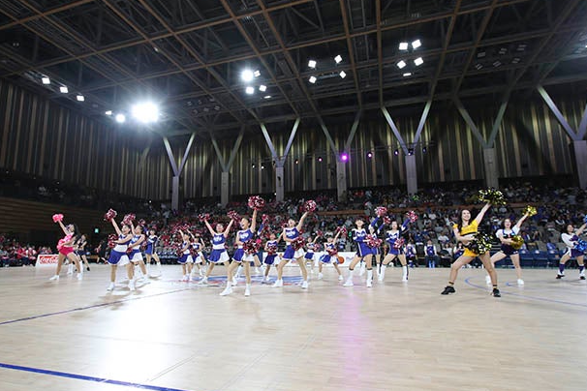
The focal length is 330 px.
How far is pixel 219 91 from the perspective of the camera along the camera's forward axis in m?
24.2

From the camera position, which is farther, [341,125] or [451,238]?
[341,125]

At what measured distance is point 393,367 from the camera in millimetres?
2729

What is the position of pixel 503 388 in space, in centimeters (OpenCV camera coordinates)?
(137, 128, 236)

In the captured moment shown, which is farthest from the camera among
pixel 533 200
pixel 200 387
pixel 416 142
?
pixel 416 142

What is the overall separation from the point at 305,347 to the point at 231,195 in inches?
1247

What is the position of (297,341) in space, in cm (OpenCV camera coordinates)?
(3, 150, 346)

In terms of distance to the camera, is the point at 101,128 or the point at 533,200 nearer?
the point at 533,200

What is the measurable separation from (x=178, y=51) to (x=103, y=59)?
487 cm

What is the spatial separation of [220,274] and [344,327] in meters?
11.1

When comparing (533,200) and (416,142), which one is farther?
(416,142)

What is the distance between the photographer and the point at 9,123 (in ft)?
71.2

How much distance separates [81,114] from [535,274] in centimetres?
3252

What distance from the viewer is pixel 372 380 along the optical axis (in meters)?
2.44

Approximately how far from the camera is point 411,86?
90.4 ft

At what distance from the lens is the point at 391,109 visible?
3051 centimetres

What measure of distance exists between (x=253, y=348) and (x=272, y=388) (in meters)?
0.96

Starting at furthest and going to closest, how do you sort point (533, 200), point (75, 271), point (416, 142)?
point (416, 142)
point (533, 200)
point (75, 271)

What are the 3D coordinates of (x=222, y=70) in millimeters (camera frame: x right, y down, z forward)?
(-5039, -8742, 22940)

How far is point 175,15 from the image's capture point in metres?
16.3

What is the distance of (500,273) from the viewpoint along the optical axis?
1410 cm

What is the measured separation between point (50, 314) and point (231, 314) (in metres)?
2.73

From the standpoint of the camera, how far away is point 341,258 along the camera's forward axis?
15.8 metres
